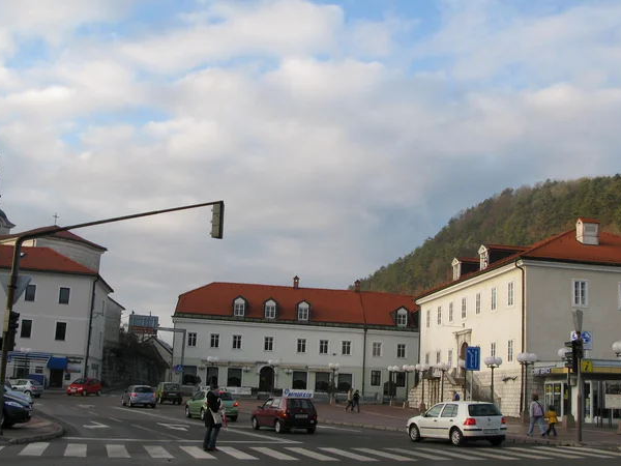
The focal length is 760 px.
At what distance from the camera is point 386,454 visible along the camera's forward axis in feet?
66.7

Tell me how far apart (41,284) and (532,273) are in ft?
148

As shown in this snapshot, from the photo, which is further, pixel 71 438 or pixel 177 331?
pixel 177 331

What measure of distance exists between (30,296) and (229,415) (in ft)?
128

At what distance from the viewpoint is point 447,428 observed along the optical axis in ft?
79.7

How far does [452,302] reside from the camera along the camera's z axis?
5895 centimetres

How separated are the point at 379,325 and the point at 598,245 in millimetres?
33276

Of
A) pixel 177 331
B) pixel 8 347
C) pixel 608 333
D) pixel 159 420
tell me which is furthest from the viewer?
pixel 177 331

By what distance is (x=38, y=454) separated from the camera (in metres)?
18.1

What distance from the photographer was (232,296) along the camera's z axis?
257 feet

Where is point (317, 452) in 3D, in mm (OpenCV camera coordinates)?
(184, 5909, 20645)

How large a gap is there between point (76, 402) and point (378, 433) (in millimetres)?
27078

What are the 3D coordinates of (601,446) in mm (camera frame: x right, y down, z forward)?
(9433, 6922, 24471)

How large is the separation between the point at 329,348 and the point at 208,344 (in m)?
12.0

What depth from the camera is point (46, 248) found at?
74557 mm

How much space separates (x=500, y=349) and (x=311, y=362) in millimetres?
31023

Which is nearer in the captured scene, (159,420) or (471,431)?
(471,431)

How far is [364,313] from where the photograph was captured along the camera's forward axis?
3122 inches

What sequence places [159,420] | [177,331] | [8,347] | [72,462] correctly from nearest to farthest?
[72,462] < [8,347] < [159,420] < [177,331]

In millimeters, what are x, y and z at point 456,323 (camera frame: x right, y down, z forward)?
(11036, 6826, 57295)

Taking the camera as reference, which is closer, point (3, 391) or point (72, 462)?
point (72, 462)

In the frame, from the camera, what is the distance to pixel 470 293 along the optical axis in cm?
5503

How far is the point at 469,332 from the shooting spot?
54.3m
